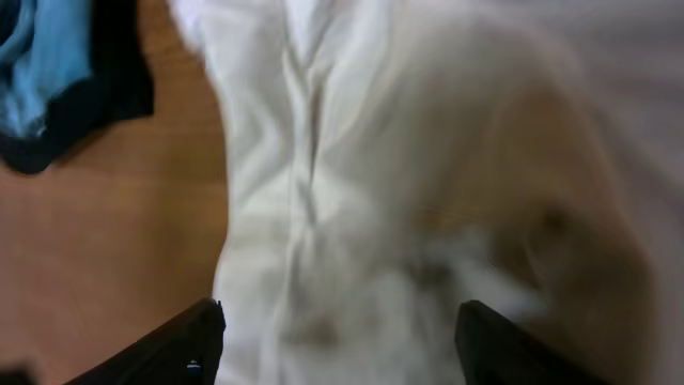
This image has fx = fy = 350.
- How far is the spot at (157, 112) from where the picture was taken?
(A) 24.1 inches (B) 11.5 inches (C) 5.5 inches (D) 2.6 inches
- B
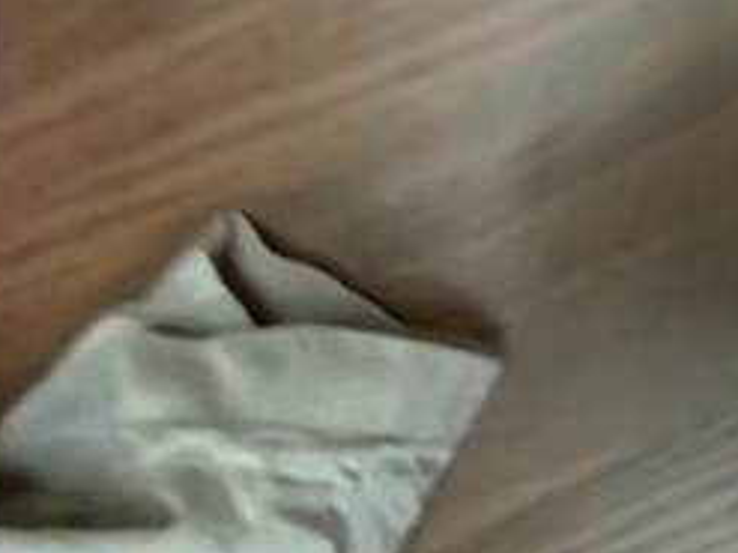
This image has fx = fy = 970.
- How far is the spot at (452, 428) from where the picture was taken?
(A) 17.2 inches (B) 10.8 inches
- B
